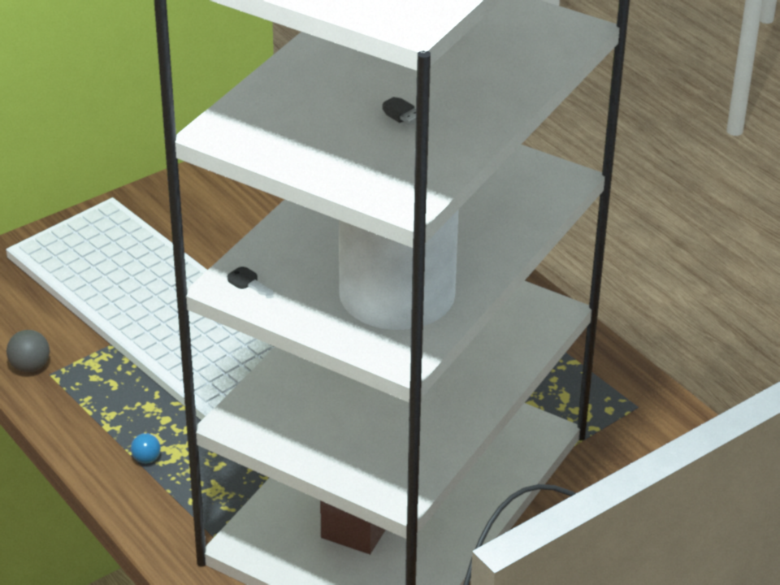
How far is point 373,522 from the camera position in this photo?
1491 millimetres

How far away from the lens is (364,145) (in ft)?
4.491

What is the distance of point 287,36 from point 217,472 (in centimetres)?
197.0

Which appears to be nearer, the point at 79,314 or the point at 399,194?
the point at 399,194

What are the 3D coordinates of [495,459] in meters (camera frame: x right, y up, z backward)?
(0.093, -0.147, -1.727)

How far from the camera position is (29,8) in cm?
202.2

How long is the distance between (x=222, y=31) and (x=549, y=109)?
0.850 m

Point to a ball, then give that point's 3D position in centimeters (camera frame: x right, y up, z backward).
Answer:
(145, 448), at (-21.4, -13.6, -172.0)

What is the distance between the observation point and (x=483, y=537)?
4.691 ft

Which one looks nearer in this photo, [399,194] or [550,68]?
[399,194]

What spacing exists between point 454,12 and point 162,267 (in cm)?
74.8

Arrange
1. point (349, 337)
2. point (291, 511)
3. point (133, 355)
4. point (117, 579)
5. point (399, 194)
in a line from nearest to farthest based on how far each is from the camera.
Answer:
point (399, 194) → point (349, 337) → point (291, 511) → point (133, 355) → point (117, 579)

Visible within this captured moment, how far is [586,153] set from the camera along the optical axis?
3.324m

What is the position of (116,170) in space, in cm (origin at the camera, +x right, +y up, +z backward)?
(-30.8, 13.8, -221.2)

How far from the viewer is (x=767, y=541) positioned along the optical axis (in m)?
1.280

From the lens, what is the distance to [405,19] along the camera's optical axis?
4.047ft

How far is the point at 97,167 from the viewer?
7.196 ft

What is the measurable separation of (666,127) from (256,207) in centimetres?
150.1
